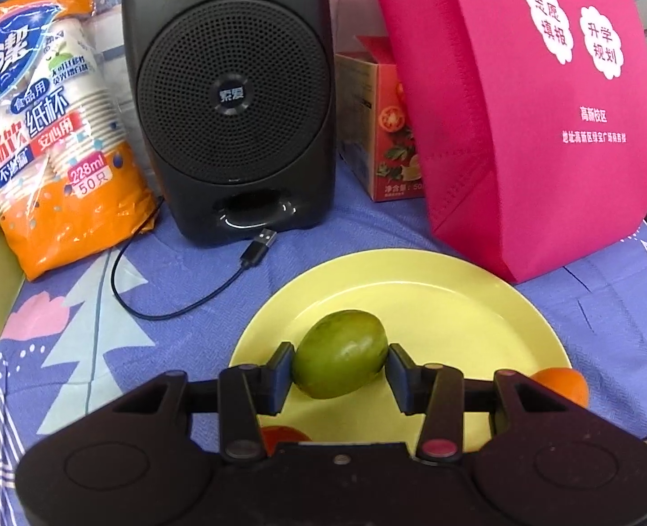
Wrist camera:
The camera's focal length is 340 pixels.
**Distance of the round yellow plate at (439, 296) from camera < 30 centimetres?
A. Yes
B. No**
A.

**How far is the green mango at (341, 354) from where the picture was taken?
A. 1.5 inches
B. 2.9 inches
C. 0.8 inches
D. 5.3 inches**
D.

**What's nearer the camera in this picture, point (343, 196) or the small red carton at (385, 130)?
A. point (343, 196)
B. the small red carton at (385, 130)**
B.

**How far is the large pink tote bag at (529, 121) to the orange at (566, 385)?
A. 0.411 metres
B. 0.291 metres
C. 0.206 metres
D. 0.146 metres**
D.

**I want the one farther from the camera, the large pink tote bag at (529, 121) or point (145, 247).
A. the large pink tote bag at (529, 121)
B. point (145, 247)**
B.

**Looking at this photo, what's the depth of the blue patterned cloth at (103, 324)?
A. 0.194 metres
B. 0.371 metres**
A.

